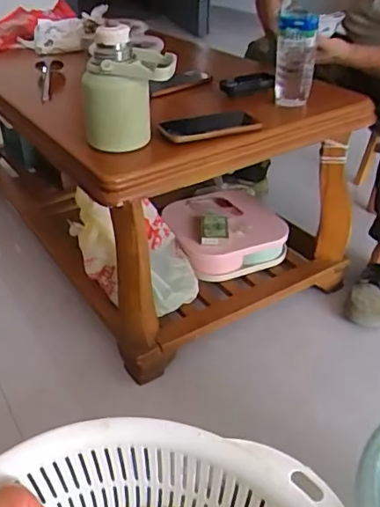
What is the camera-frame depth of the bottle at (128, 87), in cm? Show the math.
Opposite edges: (130, 28), (87, 142)
Actual size across the view: about 18.3 cm
Apparent size = sqrt((130 - 87)^2 + (142 - 28)^2) = 122 px
Focal length: about 520 px
Depth = focal length * actual size / apparent size = 520 * 18.3 / 122 = 78.0 cm
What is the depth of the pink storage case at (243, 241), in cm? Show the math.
Opposite edges: (181, 248), (283, 219)
Actual size across the view: about 23.6 cm
Apparent size = sqrt((283 - 181)^2 + (248 - 219)^2) = 106 px
Depth = focal length * actual size / apparent size = 520 * 23.6 / 106 = 115.8 cm
